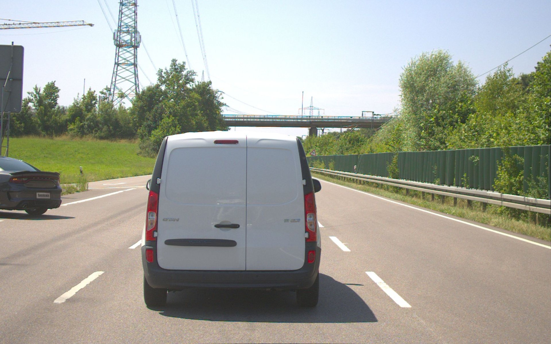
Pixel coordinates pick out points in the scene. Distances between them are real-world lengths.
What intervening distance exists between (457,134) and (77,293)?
33.2m

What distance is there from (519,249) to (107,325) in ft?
33.0

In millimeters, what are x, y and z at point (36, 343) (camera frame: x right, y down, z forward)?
(-1915, 1403, 7939)

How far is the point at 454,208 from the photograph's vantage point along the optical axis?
96.7 feet

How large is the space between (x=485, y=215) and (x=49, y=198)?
36.5ft

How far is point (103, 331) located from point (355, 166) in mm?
59663

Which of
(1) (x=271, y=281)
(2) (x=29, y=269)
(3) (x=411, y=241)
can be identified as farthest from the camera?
(3) (x=411, y=241)

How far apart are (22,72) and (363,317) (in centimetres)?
2980

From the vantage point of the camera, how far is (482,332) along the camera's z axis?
8688 millimetres

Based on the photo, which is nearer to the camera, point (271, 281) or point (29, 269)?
point (271, 281)

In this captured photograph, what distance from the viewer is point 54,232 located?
19.2 metres

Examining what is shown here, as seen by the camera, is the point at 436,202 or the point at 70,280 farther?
the point at 436,202

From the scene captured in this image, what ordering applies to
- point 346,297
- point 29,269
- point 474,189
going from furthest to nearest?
point 474,189 → point 29,269 → point 346,297

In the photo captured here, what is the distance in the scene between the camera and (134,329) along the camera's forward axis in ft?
28.4

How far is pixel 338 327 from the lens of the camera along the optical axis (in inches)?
349

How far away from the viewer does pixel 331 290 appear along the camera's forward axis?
1136 cm

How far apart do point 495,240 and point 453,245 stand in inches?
60.4

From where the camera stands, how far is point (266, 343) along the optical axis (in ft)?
26.4

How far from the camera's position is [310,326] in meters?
8.86

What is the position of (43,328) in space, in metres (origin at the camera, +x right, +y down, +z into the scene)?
(-2.00, 1.39, 8.56)

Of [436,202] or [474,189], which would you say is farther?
[436,202]

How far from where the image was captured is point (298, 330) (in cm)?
874

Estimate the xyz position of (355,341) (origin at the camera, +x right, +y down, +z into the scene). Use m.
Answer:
(0.69, 1.45, 8.25)
